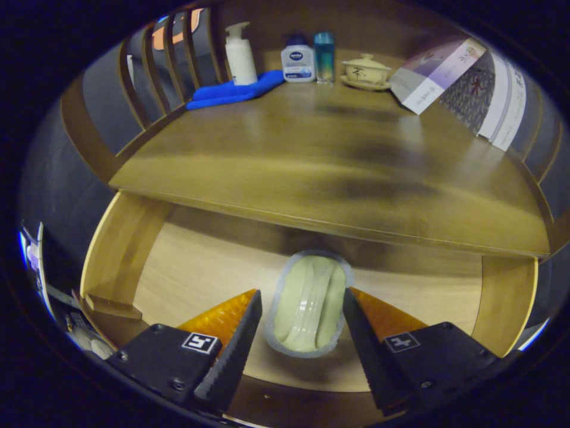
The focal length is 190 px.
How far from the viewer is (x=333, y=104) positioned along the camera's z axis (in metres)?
0.188

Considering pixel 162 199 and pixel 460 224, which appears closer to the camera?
pixel 460 224

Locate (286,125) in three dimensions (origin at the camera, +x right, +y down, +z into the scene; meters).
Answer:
(-0.001, -0.096, 0.163)

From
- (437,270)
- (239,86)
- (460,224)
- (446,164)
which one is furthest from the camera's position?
(239,86)

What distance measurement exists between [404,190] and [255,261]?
0.548 ft

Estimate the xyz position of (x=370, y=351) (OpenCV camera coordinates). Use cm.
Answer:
(3.8, 7.5, 6.0)

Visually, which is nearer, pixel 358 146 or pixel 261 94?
pixel 358 146

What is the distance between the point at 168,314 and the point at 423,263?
316mm

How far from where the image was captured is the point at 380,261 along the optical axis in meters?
0.175

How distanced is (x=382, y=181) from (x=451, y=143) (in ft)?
0.412

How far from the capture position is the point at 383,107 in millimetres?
177

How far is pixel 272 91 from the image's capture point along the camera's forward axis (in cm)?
24.8

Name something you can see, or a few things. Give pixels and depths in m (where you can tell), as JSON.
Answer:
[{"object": "teal bottle", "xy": [324, 57]}, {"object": "wooden drawer", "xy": [119, 249]}, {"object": "clear packet", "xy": [309, 303]}, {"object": "blue cloth", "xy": [234, 90], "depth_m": 0.226}, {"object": "pump bottle", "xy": [240, 54]}, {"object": "countertop", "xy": [335, 154], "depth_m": 0.128}]

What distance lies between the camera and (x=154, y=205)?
22.9cm

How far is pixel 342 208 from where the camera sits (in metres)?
0.100

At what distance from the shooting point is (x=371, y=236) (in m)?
0.093

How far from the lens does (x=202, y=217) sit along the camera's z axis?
25.0 centimetres

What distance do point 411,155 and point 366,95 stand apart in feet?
0.570
